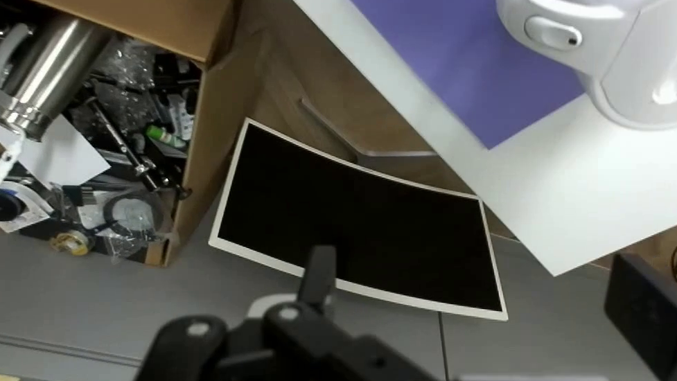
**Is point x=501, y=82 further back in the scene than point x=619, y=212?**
No.

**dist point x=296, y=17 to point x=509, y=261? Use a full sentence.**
The actual distance between point x=296, y=17 and point x=509, y=261 is close to 98 cm.

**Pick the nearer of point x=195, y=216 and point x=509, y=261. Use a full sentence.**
From the camera's viewpoint, the closer of point x=195, y=216 and point x=509, y=261 is point x=195, y=216.

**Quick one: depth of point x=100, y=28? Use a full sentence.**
Point x=100, y=28 lies at roughly 86 cm from the camera.

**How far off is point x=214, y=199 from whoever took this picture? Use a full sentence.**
In this image, the depth of point x=214, y=199 is roughly 132 cm.

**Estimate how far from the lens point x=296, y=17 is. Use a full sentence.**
Measured from the camera, point x=296, y=17 is 128 cm away.

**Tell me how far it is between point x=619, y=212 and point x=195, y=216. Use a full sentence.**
Point x=619, y=212 and point x=195, y=216 sit about 90 cm from each other.

